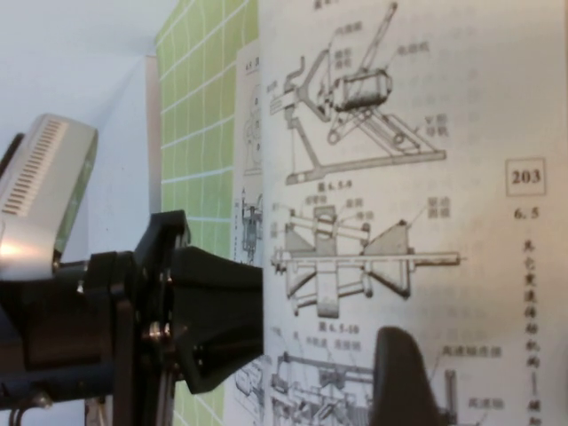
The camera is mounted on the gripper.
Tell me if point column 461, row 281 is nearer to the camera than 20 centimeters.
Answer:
Yes.
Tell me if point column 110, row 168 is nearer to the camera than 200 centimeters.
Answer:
Yes.
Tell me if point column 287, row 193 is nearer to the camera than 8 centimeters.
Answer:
No.
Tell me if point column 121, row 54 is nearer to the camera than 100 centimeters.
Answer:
Yes.
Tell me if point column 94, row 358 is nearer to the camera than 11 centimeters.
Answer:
No.
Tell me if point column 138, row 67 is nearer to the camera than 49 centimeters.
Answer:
No.
